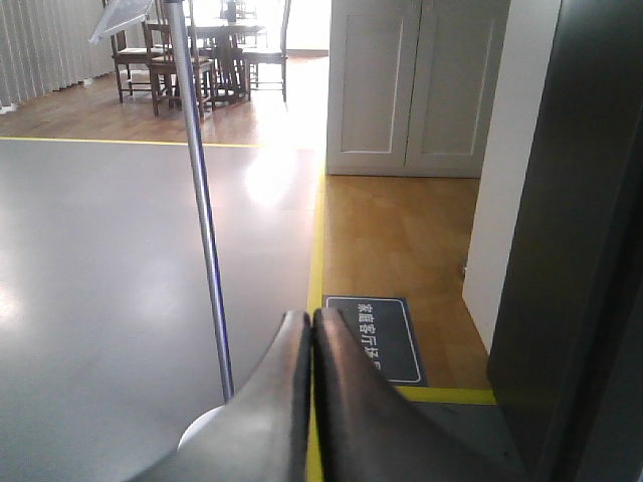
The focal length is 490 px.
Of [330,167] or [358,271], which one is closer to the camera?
[358,271]

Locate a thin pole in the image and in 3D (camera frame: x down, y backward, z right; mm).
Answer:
(206, 251), at (59, -912, -190)

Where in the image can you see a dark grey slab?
(574, 251)

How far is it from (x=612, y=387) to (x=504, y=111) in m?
0.85

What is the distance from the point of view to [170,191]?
269.2 centimetres

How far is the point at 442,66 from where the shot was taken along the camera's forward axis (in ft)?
8.77

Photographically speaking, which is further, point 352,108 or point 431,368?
point 352,108

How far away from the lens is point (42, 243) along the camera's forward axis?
2131mm

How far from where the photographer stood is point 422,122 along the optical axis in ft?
9.21

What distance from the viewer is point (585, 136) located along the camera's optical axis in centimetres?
89.0

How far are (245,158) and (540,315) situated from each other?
2.43m

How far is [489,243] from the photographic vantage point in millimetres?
1510

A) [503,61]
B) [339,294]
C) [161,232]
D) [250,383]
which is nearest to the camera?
[250,383]

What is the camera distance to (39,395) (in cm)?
134.7

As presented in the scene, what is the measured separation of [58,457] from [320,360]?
4.381 ft

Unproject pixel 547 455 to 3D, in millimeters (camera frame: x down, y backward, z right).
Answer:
(474, -998, 477)

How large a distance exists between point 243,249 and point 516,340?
3.960 feet

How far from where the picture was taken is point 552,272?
1004 mm

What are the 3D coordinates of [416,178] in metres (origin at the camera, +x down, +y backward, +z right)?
(-0.241, -2.872, 0.622)
